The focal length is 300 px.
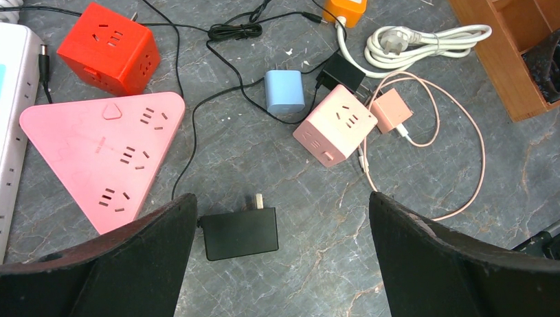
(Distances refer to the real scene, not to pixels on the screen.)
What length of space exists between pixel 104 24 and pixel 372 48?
0.30 metres

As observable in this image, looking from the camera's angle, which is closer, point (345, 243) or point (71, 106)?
point (71, 106)

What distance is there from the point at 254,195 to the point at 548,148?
0.46m

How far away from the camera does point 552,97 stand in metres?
0.39

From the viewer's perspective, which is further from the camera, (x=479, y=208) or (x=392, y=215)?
(x=479, y=208)

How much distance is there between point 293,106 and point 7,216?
291 mm

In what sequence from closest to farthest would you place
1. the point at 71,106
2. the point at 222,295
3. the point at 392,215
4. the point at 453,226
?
the point at 392,215, the point at 71,106, the point at 222,295, the point at 453,226

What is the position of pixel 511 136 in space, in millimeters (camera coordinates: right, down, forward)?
(345, -33, 432)

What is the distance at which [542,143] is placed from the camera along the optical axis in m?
0.44

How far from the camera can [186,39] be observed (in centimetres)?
34.9

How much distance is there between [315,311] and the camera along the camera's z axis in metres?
0.32

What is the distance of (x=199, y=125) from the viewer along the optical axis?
332 millimetres

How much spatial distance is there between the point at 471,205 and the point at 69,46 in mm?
489

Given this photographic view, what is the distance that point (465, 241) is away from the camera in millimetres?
86

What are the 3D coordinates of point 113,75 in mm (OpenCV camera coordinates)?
(-148, -74, 266)

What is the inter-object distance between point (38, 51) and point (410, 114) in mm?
410

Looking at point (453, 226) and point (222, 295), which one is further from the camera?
point (453, 226)

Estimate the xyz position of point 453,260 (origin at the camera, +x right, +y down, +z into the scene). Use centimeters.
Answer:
(4.4, 2.6, 7.3)

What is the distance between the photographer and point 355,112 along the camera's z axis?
31.2 cm

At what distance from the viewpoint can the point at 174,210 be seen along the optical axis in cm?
11.9

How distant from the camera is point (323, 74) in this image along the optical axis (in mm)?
357

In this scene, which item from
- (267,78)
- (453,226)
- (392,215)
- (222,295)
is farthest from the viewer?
(453,226)

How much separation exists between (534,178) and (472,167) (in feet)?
0.36
